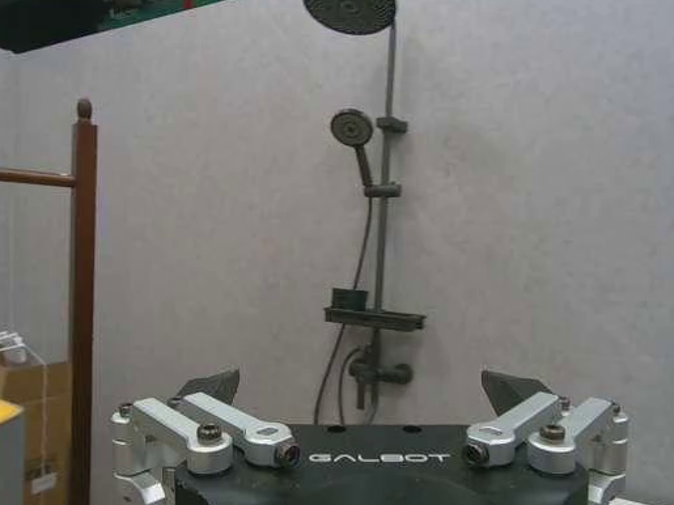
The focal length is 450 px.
depth margin the surface at x=139, y=81 over the surface at x=597, y=206	2.8 ft
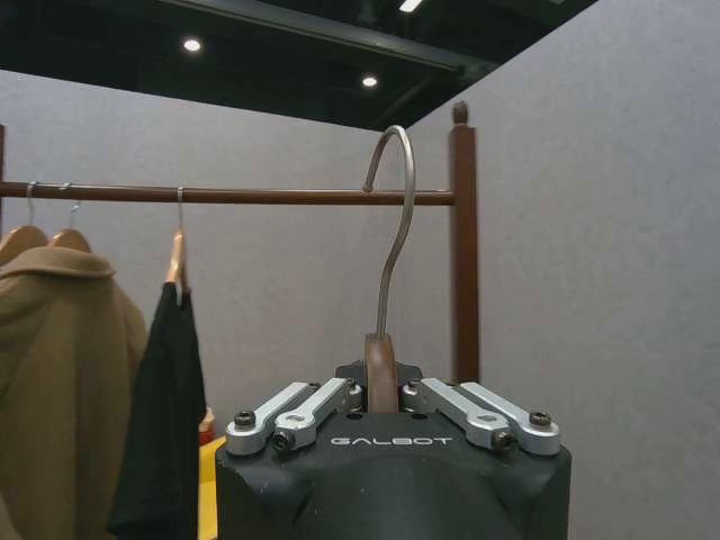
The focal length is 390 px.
depth margin the surface at x=252, y=213 over the surface at x=694, y=350	4.2 ft
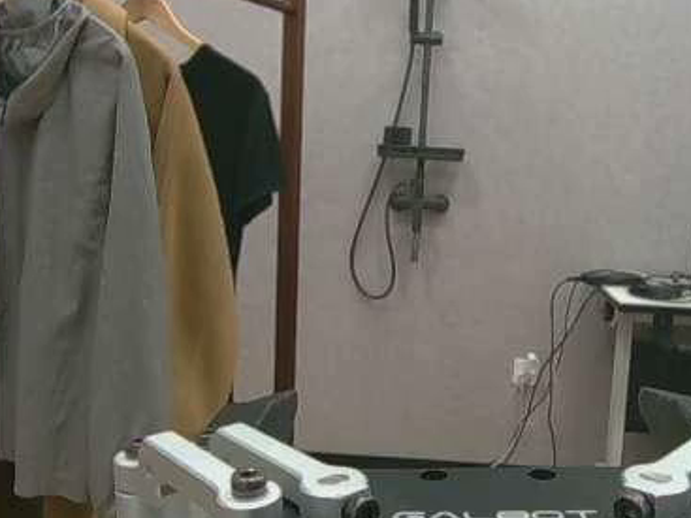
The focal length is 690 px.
depth margin the surface at x=582, y=14 over the surface at x=211, y=93	3.3 ft
